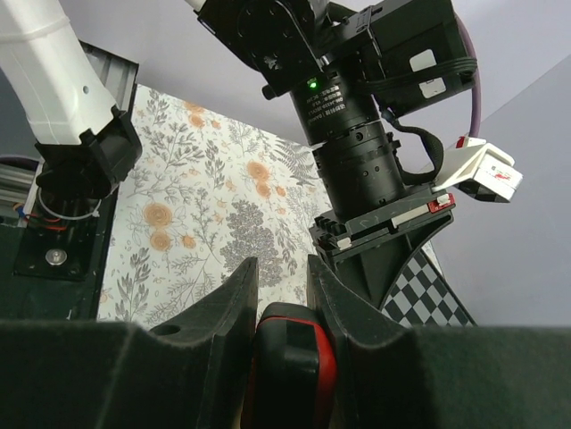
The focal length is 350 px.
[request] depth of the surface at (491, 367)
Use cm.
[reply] 3.1
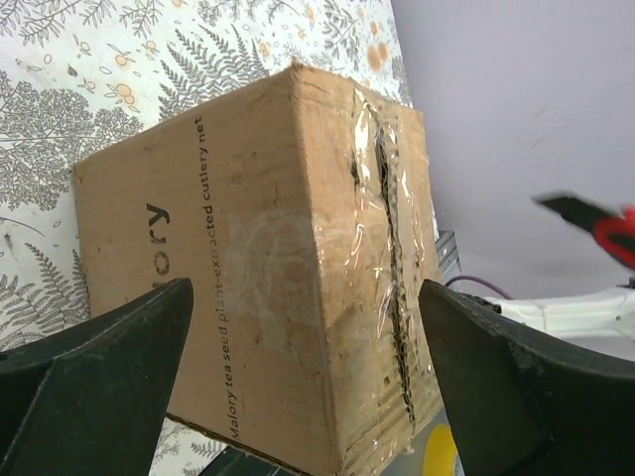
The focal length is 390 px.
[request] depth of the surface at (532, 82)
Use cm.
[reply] 63.5
